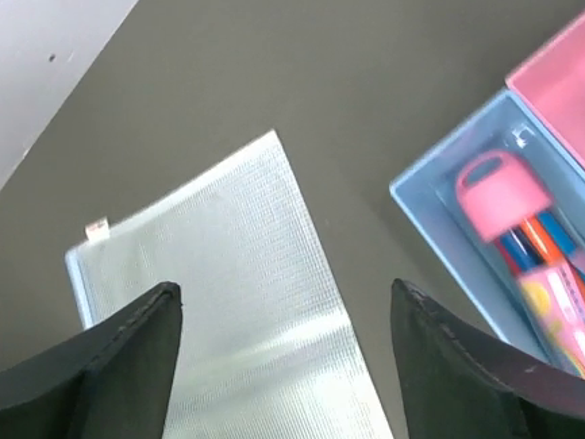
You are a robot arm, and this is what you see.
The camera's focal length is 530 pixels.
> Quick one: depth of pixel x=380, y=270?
Approx. 34.8 centimetres.
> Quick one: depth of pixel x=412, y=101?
Approx. 34.0 centimetres.
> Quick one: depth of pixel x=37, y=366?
Approx. 8.7 centimetres.
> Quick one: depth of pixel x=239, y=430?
Approx. 39.8 centimetres.
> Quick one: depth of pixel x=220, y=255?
Approx. 40.8 centimetres.
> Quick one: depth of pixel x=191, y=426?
Approx. 42.0 centimetres.
